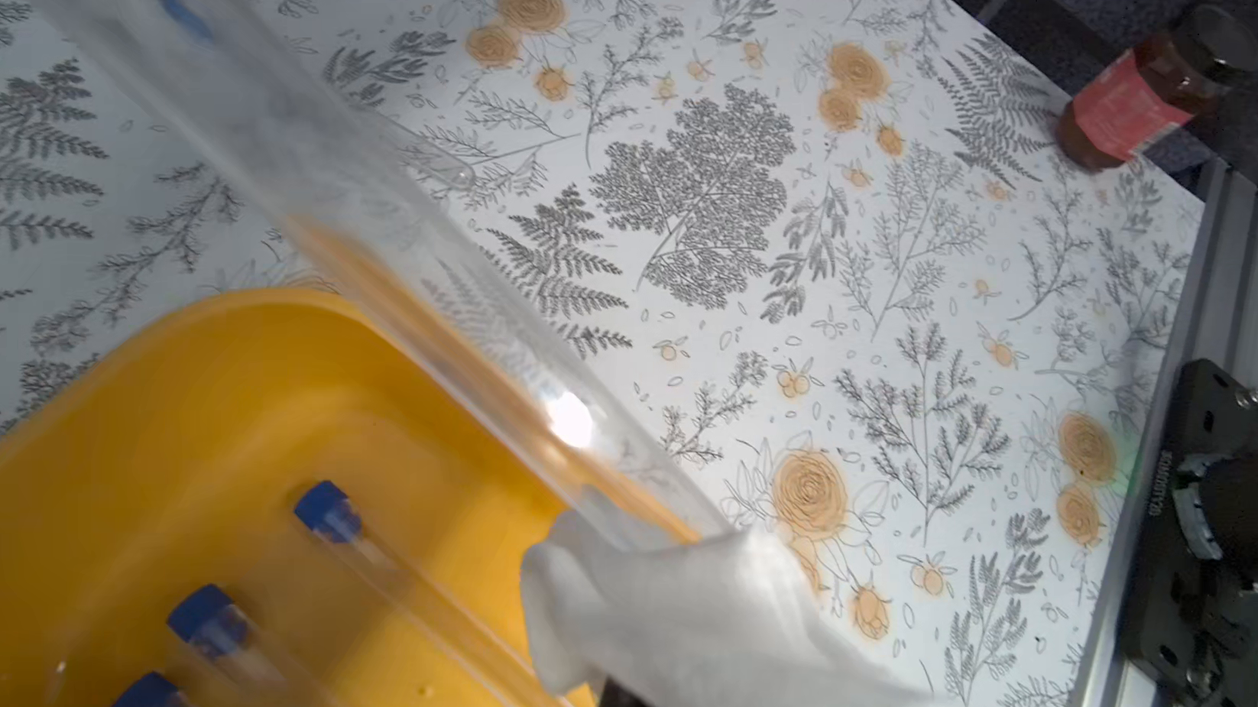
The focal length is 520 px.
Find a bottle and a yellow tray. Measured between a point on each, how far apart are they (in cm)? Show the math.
Bottle: pixel (1167, 82), depth ≈ 31.7 cm
Yellow tray: pixel (128, 502), depth ≈ 16.5 cm
Gap in the image plane ≈ 53.3 cm
Depth gap = 31.7 - 16.5 = 15.2 cm
Straight-line distance = √(gap in the image plane² + depth gap²) = √(53.3² + 15.2²) = 55.4 cm
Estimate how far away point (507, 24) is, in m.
0.298
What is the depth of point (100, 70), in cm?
23.6
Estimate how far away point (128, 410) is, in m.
0.149
